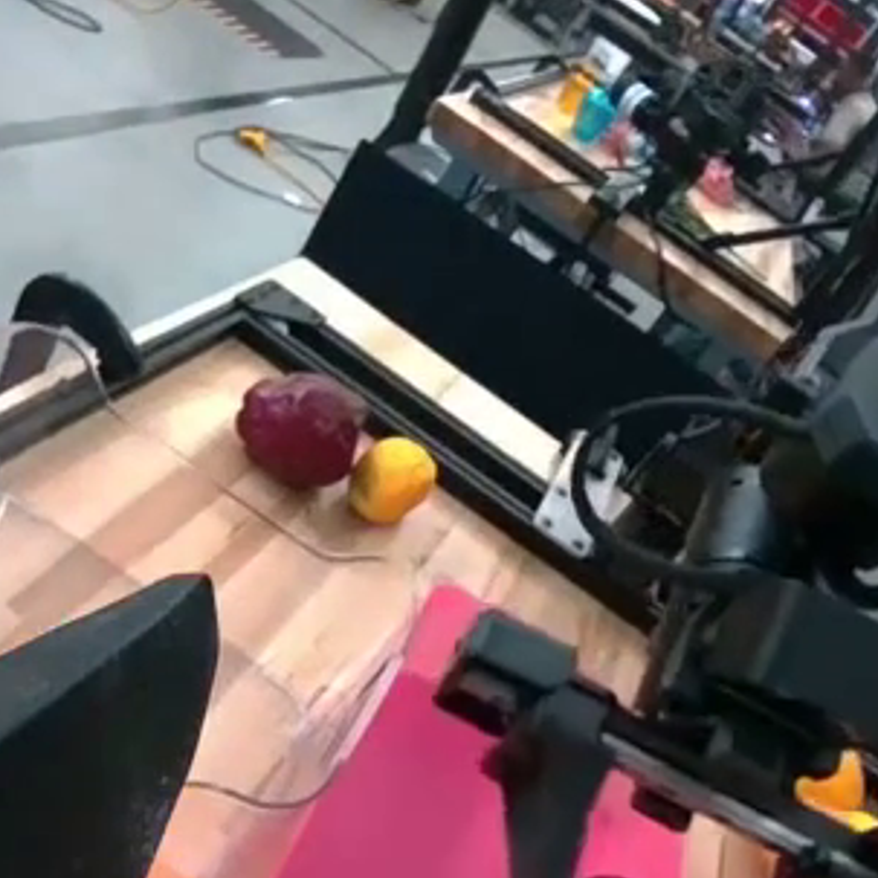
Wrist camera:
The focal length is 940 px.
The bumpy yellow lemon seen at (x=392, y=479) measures 7 cm across.
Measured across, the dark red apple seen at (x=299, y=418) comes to 8 cm.
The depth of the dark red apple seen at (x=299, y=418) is 63 cm.
